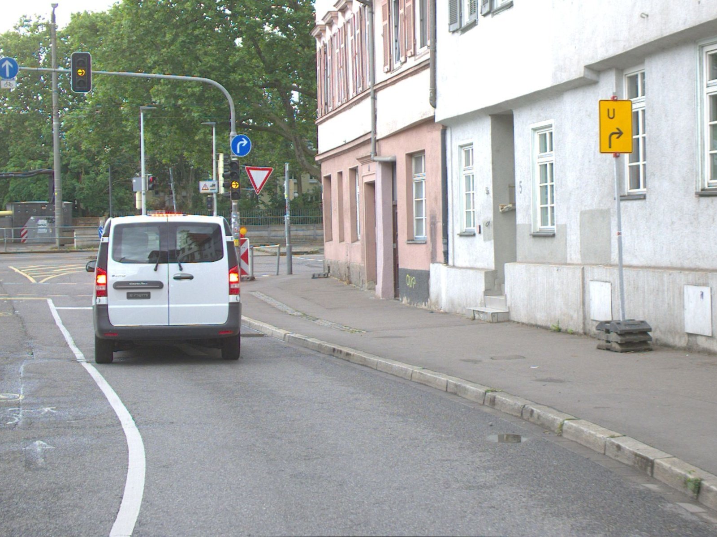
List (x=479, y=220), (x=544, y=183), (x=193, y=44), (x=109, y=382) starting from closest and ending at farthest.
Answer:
(x=109, y=382)
(x=544, y=183)
(x=479, y=220)
(x=193, y=44)

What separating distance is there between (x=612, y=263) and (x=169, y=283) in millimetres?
5936

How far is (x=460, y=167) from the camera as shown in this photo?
93.9 ft

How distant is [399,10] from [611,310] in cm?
1412

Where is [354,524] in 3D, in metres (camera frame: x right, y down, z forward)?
(-0.02, 1.38, 8.35)

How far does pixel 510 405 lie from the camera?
537 inches

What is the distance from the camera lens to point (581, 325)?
2123 cm

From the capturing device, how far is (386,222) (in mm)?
36147

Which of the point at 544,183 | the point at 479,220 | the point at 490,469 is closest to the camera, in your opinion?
the point at 490,469

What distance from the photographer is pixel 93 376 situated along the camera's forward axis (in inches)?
703

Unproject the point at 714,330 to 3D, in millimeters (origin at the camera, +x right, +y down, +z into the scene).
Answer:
(3936, 679, 16919)

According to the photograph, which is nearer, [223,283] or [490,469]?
[490,469]

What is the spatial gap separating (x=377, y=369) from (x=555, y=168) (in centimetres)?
623

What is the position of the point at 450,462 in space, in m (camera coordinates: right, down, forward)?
(0.64, 1.34, 10.66)

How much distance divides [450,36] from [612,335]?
978 cm

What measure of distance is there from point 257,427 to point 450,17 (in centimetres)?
1693

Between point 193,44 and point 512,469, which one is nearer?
point 512,469

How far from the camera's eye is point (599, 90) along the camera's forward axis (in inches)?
820

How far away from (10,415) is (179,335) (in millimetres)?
5087

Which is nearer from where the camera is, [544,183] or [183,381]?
[183,381]

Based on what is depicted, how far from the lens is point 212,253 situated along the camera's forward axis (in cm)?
2122

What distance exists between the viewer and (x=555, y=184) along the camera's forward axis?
76.9 ft

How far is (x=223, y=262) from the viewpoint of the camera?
18831 mm
